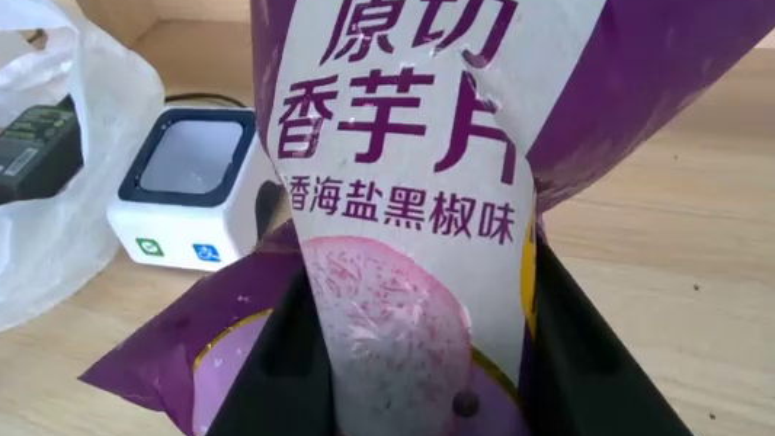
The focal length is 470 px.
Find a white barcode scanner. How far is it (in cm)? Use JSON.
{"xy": [195, 202], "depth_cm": 31.1}
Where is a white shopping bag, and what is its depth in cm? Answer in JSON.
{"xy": [15, 256], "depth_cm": 28.4}
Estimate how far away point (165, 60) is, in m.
0.557
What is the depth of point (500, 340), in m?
0.079
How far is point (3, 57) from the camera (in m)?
0.460
